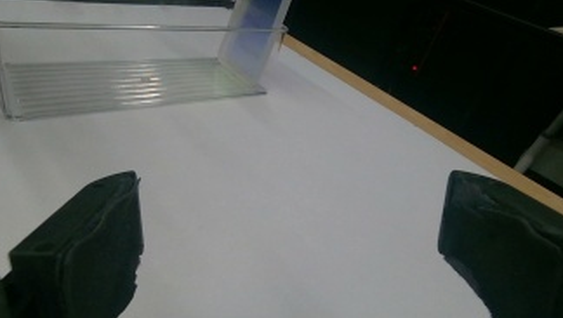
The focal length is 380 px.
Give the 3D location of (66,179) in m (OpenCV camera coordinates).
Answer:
(-0.139, 0.013, 0.235)

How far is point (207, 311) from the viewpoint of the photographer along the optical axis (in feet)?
0.63

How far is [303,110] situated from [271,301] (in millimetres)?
246

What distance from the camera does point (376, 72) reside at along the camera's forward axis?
1.58 metres

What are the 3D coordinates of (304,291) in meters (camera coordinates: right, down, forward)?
(0.013, 0.077, 0.220)

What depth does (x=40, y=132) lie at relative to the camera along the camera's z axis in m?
0.26

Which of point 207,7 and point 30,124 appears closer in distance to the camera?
point 30,124

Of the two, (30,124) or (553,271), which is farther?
(30,124)

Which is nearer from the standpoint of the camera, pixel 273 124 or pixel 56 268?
pixel 56 268

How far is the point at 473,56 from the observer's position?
5.161 feet

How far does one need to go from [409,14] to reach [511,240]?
162.4cm

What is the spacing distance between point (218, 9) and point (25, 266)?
1.366 feet

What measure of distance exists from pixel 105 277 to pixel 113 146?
0.741 feet

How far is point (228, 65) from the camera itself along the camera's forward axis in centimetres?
44.2

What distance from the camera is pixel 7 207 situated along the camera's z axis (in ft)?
0.67

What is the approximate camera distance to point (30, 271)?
5.8 centimetres

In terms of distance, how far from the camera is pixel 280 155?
0.33m
